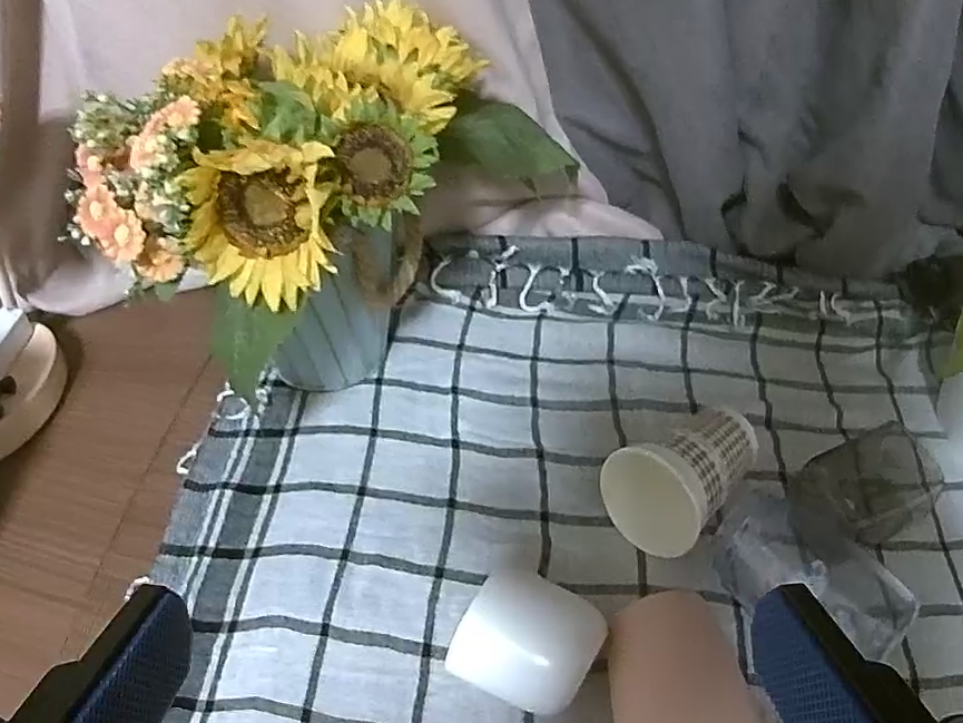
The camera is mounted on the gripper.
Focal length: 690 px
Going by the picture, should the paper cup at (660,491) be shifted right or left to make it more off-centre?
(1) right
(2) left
1
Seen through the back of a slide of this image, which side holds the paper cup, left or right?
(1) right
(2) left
2
